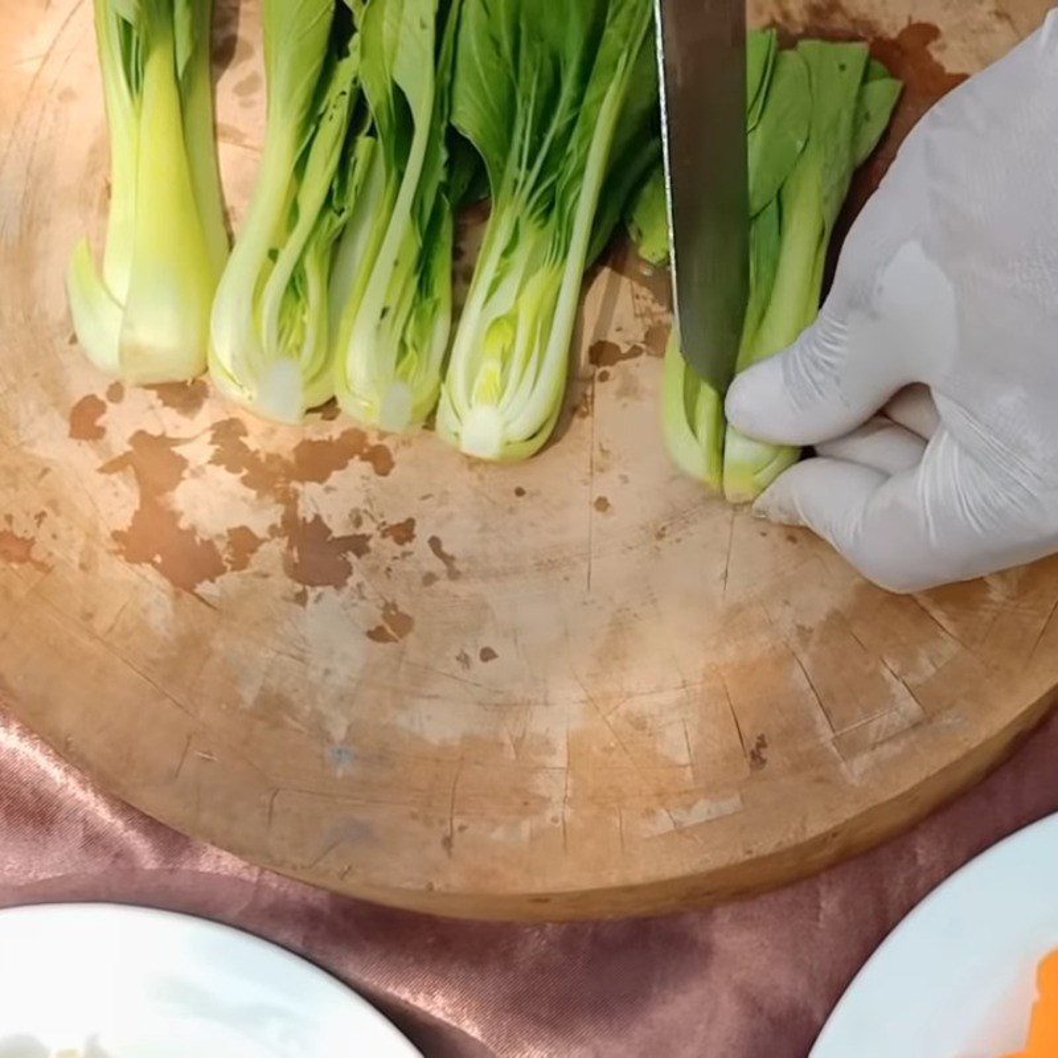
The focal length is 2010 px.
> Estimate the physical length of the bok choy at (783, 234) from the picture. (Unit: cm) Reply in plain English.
Along its longest axis, the bok choy at (783, 234) measures 13.0 centimeters.
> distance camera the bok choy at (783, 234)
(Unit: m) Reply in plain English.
In this image, the depth of the bok choy at (783, 234) is roughly 0.569 meters.
